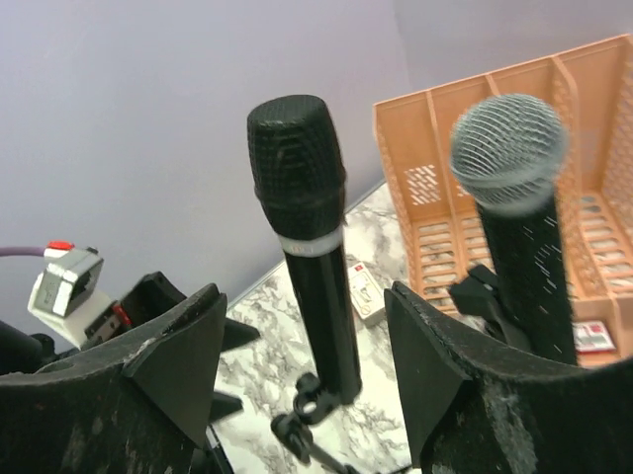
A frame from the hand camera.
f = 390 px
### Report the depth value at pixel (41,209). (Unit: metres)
~0.57 m.

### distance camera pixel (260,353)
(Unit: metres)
~0.69 m.

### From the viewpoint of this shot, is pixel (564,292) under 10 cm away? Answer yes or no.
No.

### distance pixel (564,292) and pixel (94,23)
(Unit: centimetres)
~62 cm.

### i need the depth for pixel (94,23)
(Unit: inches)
~20 in.

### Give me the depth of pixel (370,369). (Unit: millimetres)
~603 mm.

